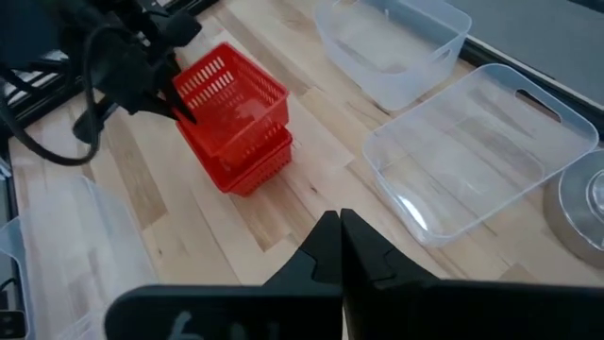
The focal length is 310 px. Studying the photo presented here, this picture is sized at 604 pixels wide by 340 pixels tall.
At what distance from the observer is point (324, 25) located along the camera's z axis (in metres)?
0.57

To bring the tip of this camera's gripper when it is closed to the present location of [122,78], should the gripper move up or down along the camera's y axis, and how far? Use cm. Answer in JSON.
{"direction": "up", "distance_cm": 11.2}

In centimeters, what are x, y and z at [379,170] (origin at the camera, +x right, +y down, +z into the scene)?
(9.9, -0.2, 41.5)

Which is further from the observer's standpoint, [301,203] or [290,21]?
[290,21]

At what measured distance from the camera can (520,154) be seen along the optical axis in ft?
1.25

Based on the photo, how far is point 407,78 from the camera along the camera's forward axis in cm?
40.7

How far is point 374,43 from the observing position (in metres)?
0.52

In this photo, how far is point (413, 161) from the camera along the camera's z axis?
0.41 m

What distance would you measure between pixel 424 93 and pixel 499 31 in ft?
4.80

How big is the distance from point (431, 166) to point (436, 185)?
0.090ft

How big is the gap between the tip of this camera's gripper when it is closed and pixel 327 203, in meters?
0.30

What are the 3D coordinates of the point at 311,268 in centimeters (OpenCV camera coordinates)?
(0.1, 2.0, 6.4)

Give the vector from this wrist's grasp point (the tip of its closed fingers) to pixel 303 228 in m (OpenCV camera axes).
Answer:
(-0.014, 0.054, 0.290)

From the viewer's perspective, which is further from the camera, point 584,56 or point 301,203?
point 584,56

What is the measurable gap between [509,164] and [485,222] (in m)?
0.08

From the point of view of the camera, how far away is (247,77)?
45.3cm

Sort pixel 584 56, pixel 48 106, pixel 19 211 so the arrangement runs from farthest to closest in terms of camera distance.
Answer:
pixel 584 56, pixel 48 106, pixel 19 211

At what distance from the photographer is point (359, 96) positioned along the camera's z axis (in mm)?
480

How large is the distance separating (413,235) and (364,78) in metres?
0.23

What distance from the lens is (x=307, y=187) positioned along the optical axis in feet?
1.40

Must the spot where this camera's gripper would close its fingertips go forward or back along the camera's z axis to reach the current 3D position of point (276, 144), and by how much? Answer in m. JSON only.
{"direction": "forward", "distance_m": 0.294}

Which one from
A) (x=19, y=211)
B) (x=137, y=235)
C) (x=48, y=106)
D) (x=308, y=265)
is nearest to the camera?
(x=308, y=265)

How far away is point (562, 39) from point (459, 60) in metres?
1.43

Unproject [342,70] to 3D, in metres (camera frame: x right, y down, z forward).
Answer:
(0.060, -0.169, 0.513)

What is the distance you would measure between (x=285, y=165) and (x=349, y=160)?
0.09 m

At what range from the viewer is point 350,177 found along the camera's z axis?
1.375 ft
